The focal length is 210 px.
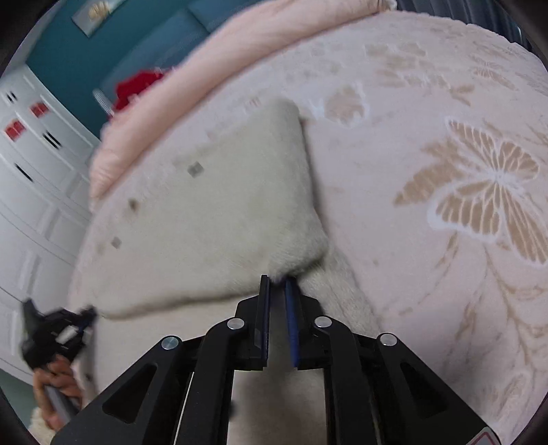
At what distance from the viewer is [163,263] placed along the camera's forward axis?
0.21 metres

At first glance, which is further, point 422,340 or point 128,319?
point 128,319

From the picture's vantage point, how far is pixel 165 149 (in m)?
0.49

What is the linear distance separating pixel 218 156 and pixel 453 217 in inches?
10.83

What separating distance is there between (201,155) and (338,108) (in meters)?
0.22

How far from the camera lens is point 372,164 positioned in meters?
0.15

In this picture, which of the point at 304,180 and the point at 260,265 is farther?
the point at 304,180

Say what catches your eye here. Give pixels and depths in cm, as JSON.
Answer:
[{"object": "butterfly-patterned bed cover", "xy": [445, 136], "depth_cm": 12.6}]

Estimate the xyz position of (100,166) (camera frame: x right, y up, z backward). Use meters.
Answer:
(-0.768, 0.277, -0.664)

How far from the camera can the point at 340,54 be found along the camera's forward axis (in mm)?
330

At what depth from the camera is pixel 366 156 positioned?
156 mm

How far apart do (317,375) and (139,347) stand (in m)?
0.18

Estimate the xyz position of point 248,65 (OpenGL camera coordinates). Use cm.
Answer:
(-9.5, 57.9, -57.9)

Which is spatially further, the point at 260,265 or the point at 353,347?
the point at 260,265

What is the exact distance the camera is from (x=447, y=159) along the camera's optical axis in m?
0.12

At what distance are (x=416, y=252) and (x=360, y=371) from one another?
8.2cm

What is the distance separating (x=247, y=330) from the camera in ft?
0.25

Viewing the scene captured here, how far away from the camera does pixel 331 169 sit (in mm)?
168
